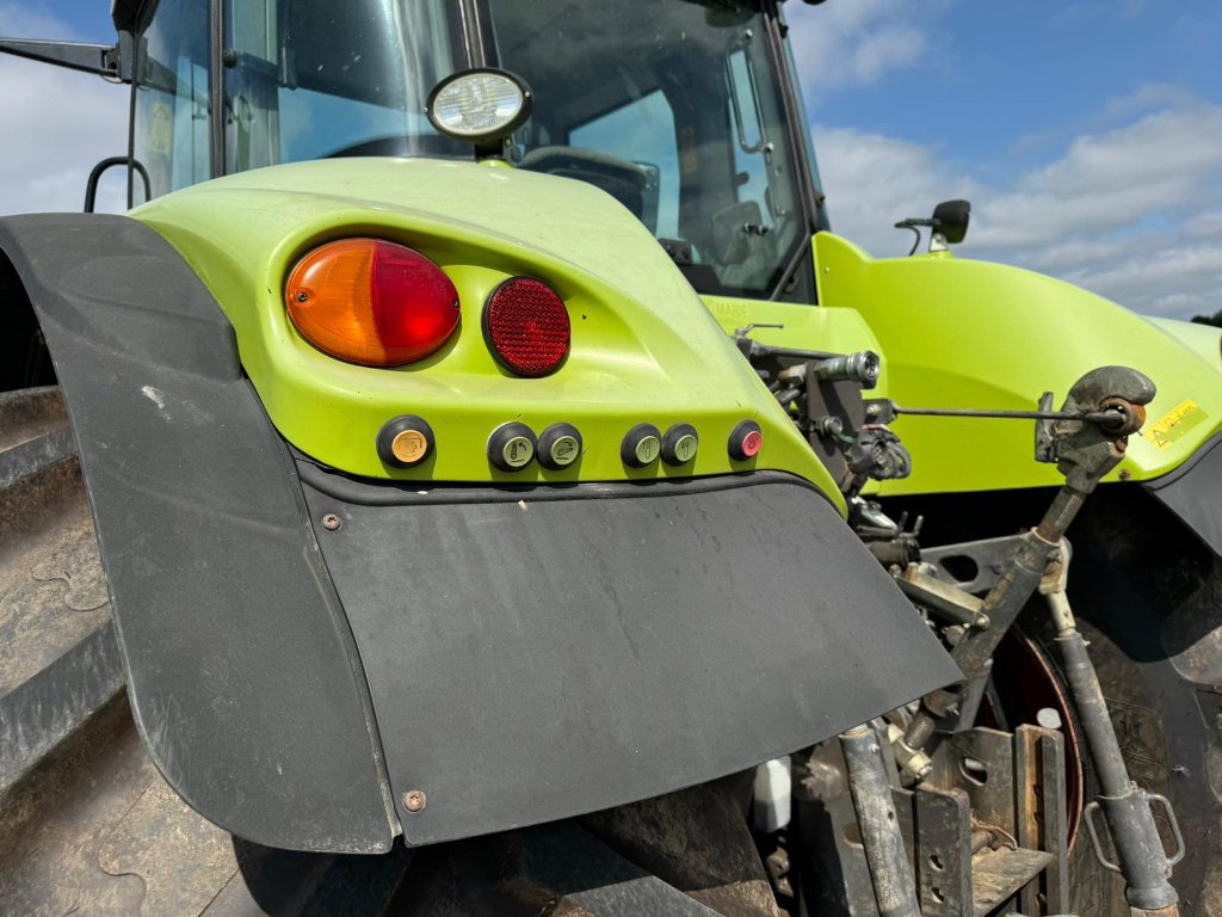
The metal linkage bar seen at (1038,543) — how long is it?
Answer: 0.68 m
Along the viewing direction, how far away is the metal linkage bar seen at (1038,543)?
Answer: 1.85 m
